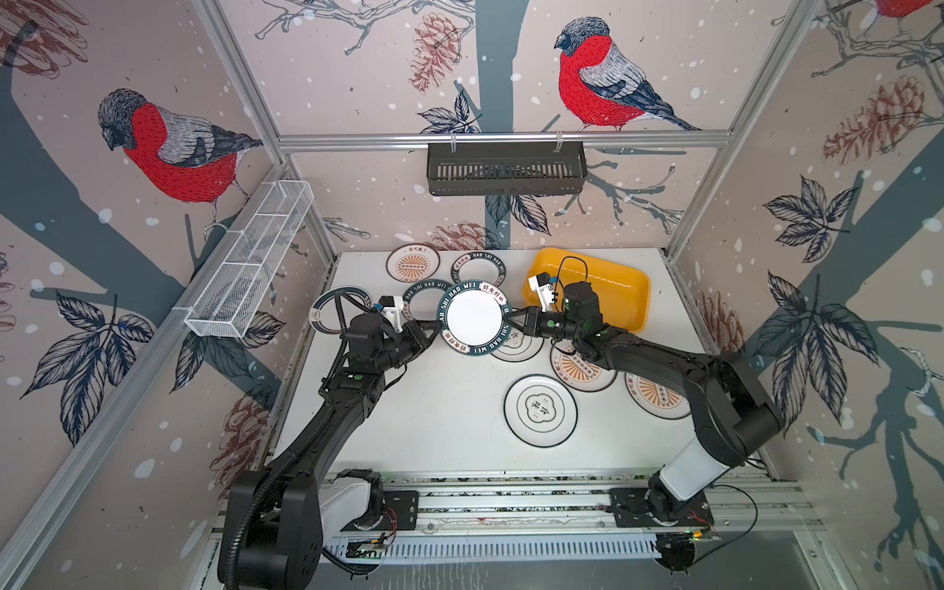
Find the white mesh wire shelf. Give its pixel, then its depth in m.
(227, 305), 0.706 m
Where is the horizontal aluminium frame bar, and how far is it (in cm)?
(282, 137), 93.5 cm
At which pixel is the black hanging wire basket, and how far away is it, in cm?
(454, 171), 94.6 cm
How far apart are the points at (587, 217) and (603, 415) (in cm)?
61.7
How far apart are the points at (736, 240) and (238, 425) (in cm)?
130.1
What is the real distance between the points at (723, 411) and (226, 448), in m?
0.94
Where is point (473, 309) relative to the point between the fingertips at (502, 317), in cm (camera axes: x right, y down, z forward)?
-6.9, -2.1, -0.1
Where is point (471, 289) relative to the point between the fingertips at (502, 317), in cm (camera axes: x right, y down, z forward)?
-7.4, -6.8, 0.7
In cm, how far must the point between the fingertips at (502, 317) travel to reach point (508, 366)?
17.8
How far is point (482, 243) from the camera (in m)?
1.24
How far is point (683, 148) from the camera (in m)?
0.99
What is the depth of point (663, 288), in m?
1.15
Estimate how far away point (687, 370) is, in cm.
50.2
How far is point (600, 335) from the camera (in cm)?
69.2
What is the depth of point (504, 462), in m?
0.81
